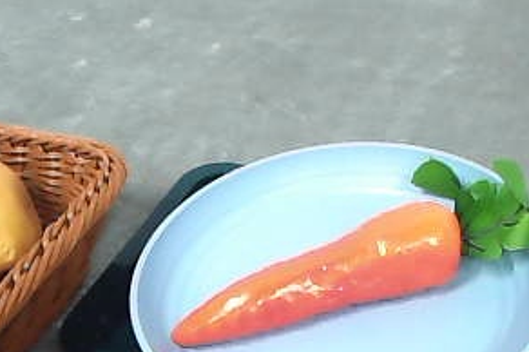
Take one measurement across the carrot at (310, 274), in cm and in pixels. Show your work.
True size: about 12.3 cm
Endpoints: (199, 305), (461, 234)
Size in the image = sqrt((461 - 199)^2 + (305 - 234)^2) = 271 px
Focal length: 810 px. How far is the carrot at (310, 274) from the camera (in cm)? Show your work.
Distance from the camera = focal length * true size / size in the image = 810 * 12.3 / 271 = 36.8 cm
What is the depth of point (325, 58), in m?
0.589
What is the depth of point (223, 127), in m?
0.537
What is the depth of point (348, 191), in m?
0.442
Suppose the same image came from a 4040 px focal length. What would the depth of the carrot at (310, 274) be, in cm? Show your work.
Distance from the camera = focal length * true size / size in the image = 4040 * 12.3 / 271 = 183.4 cm
